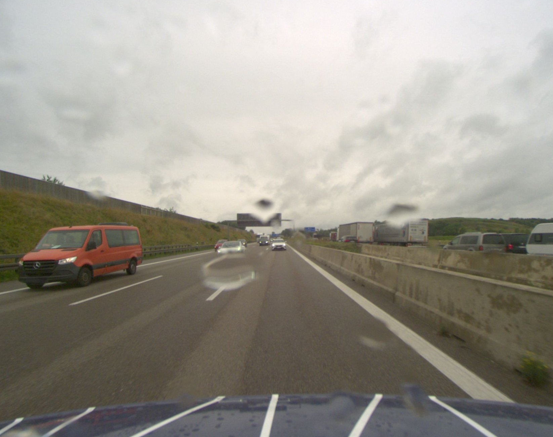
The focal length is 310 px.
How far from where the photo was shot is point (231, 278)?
12.7 metres

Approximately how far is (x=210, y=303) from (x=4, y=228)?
22.2m

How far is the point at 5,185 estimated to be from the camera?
28.3m

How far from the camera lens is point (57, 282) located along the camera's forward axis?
1008 centimetres

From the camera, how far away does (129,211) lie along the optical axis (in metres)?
48.4

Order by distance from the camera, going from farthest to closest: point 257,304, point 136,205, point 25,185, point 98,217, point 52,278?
point 136,205 → point 98,217 → point 25,185 → point 52,278 → point 257,304

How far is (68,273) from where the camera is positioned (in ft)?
33.6

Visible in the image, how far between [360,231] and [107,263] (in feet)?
124

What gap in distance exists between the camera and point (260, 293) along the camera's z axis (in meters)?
9.23

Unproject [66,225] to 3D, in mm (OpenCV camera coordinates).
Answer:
(-19363, 703, 28176)

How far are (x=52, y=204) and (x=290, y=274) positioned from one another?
29388mm

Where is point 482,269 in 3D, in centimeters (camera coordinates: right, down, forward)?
(657, 167, 973)

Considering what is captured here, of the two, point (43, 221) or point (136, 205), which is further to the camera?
point (136, 205)

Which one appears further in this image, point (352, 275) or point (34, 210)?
point (34, 210)

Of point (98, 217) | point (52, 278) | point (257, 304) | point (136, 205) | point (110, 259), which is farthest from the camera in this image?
point (136, 205)

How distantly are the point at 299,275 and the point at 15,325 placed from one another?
9345 mm

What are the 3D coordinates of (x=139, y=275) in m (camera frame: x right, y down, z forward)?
(-6.77, 2.86, 14.93)

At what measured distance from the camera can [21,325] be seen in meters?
6.27

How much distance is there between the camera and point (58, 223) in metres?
27.6

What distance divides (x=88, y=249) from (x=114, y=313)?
5313 mm

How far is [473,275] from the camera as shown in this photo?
33.2 ft

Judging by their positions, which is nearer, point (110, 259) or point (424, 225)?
point (110, 259)

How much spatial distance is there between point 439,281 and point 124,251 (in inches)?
510
